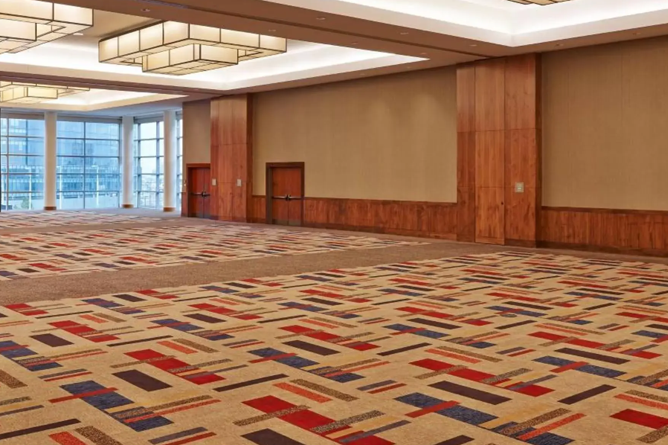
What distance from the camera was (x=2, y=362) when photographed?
5.78 metres

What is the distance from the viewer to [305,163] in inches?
877

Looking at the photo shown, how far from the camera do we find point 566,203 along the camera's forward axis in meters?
16.2

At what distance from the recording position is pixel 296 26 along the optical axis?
13.8 m

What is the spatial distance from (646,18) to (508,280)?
5852mm

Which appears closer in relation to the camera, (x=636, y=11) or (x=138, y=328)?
(x=138, y=328)

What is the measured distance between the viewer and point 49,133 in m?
31.7

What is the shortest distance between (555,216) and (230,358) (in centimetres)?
1168

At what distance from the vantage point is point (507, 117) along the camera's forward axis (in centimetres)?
1675

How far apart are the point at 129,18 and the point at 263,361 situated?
39.0ft

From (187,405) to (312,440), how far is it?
37.9 inches

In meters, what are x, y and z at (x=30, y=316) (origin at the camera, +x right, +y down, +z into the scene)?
(-3.03, 0.94, 7.59)

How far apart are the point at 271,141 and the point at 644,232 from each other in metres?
11.7

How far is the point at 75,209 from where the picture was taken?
33203mm

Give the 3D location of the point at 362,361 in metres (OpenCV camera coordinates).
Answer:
(0.21, 1.06, 6.06)

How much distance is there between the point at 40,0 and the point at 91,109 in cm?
1813

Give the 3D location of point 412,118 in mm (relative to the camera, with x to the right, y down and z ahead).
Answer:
(1937, -2598, 19260)

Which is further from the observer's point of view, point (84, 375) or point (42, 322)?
point (42, 322)

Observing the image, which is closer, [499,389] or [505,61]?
[499,389]

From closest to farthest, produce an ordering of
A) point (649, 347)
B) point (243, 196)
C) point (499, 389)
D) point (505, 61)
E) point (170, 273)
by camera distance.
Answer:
point (499, 389) < point (649, 347) < point (170, 273) < point (505, 61) < point (243, 196)

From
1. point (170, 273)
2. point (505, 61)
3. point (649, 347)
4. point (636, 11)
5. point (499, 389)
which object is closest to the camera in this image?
point (499, 389)

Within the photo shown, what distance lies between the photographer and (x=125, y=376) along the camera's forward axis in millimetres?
5497

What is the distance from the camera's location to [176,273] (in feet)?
36.0
